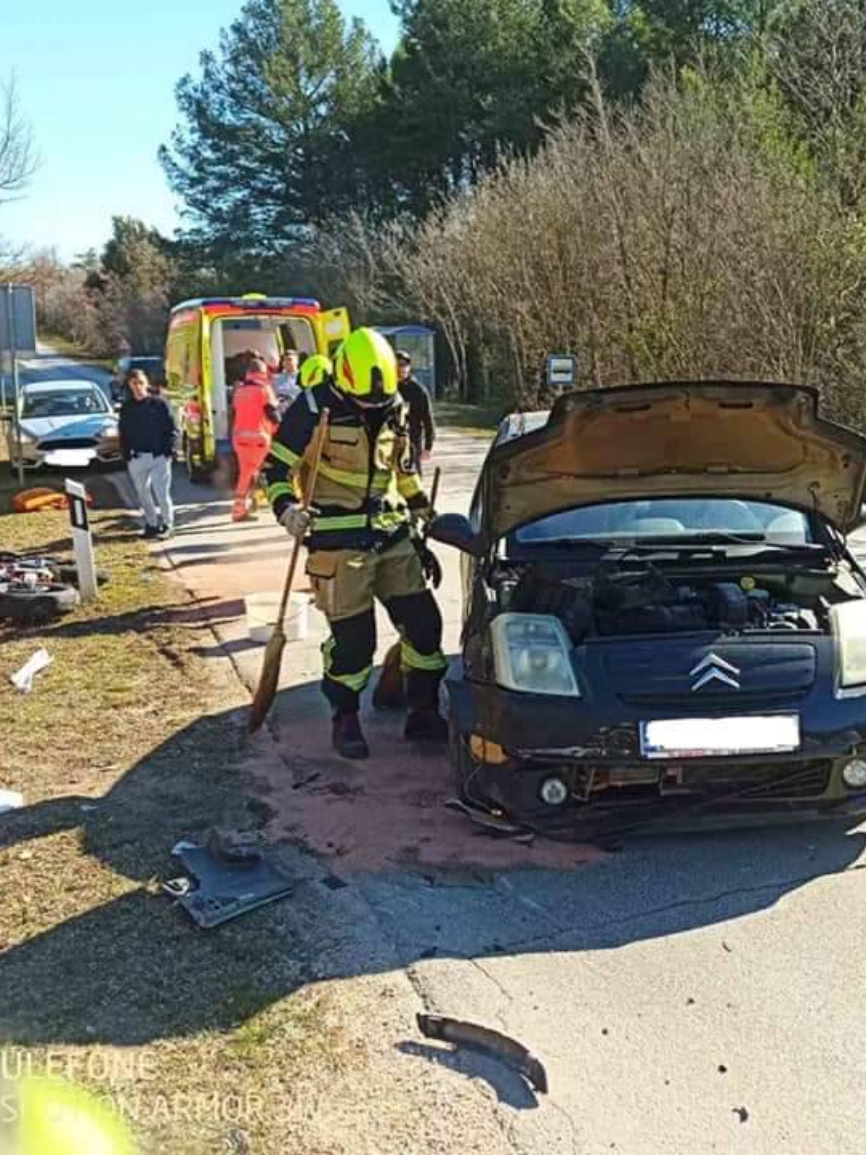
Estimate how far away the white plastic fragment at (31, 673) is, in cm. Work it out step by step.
Endpoints: (14, 688), (50, 654)
Actual size ≈ 29.6 cm
Size in the image = √((50 - 14)² + (688 - 654)²) = 50 px
Focal length ≈ 1230 px
Distance = focal length × actual size / size in the image = 1230 × 29.6 / 50 = 728.2 cm
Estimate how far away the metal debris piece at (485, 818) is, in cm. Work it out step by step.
Endpoints: (445, 806), (525, 829)
Actual size ≈ 31.7 cm
Size in the image = √((525 - 445)² + (829 - 806)²) = 83 px
Distance = focal length × actual size / size in the image = 1230 × 31.7 / 83 = 469.8 cm
